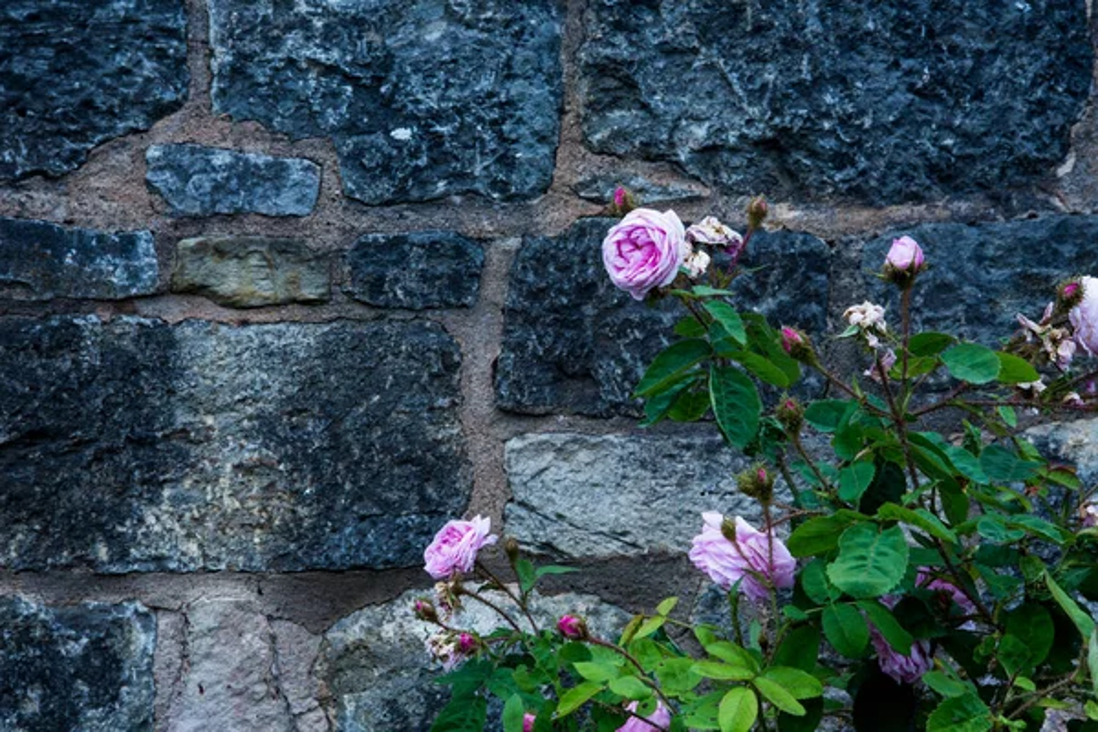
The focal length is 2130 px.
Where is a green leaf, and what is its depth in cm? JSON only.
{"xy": [734, 405], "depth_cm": 143.7}
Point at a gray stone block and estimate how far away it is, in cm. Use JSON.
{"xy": [624, 332], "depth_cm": 177.7}
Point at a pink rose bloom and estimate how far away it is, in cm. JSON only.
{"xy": [742, 557], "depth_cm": 147.3}
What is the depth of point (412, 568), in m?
1.763
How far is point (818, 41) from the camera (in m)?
1.791
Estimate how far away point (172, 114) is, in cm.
175.9
